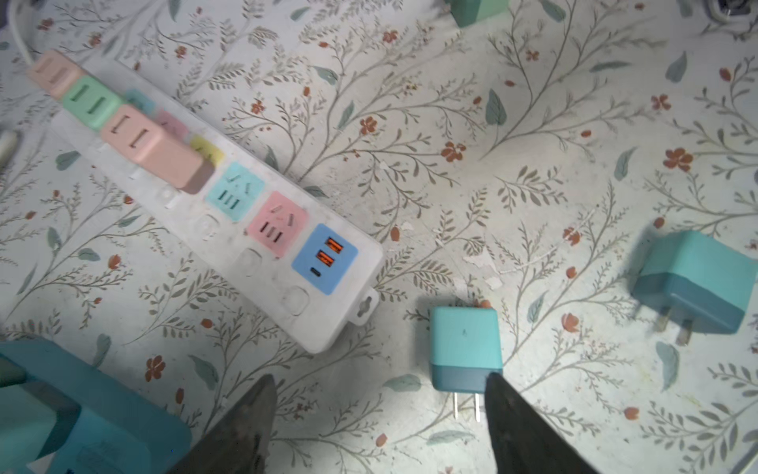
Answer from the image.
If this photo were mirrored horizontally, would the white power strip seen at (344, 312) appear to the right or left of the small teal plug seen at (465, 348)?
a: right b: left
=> a: right
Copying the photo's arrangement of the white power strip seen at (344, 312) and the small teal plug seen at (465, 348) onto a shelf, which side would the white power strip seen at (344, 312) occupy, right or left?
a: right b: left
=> b: left
